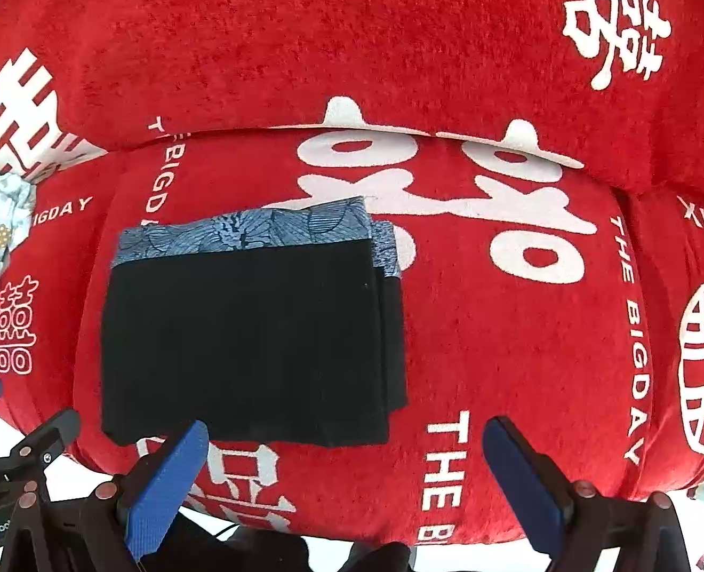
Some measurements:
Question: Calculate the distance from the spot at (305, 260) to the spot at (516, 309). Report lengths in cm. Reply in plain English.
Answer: Measured point to point, the spot at (305, 260) and the spot at (516, 309) are 20.9 centimeters apart.

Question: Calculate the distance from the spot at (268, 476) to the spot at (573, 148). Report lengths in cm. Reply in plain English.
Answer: Measured point to point, the spot at (268, 476) and the spot at (573, 148) are 50.2 centimeters apart.

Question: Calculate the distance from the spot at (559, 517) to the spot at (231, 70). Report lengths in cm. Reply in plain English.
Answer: Measured point to point, the spot at (559, 517) and the spot at (231, 70) are 41.5 centimeters apart.

